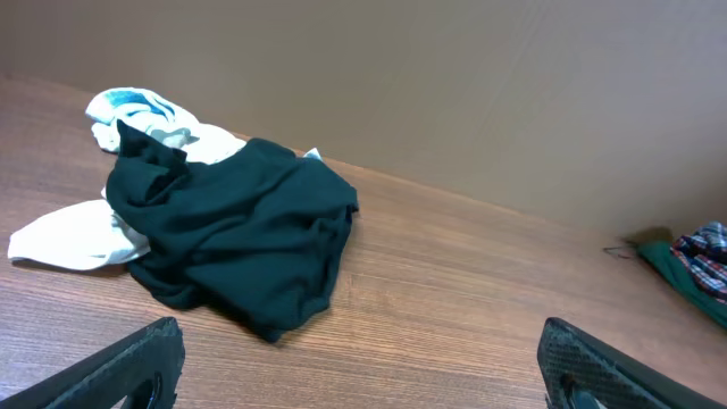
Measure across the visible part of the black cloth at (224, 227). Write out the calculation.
Real span ≈ 21.2 cm
Endpoints: (106, 192), (338, 262)
Span in pixels = √((338 - 106)² + (262 - 192)²) = 242 px
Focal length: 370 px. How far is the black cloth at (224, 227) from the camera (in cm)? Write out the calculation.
Distance from the camera = focal length · real span / span in pixels = 370 · 21.2 / 242 = 32.4 cm
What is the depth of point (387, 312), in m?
0.359
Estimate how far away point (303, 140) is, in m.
0.607
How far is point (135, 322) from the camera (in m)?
0.264
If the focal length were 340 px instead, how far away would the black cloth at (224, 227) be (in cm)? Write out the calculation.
Distance from the camera = focal length · real span / span in pixels = 340 · 21.2 / 242 = 29.8 cm
